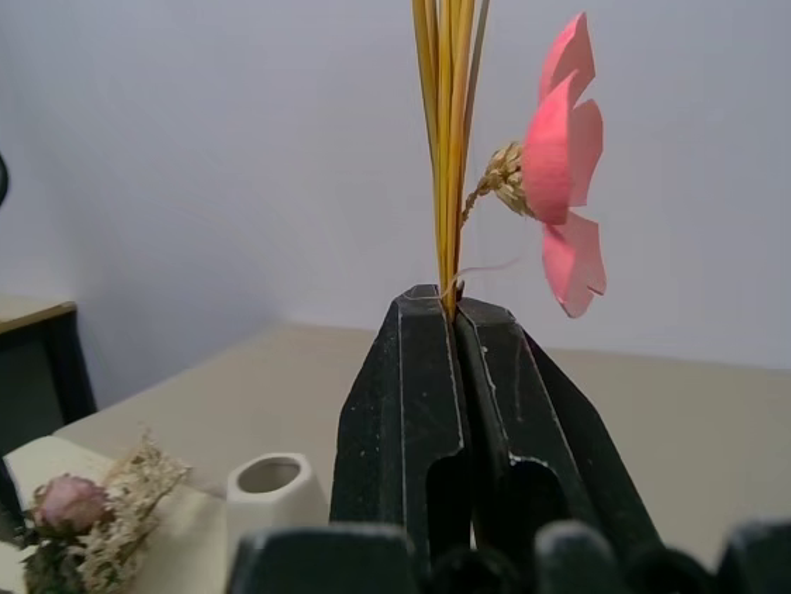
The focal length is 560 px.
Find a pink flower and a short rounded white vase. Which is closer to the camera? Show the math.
Pink flower: pixel (565, 140), depth ≈ 7.4 cm
Short rounded white vase: pixel (273, 491), depth ≈ 25.3 cm
Compare the depths: 7.4 < 25.3
Answer: pink flower
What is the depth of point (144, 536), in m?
0.399
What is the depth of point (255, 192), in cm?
85.1
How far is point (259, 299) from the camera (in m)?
0.908
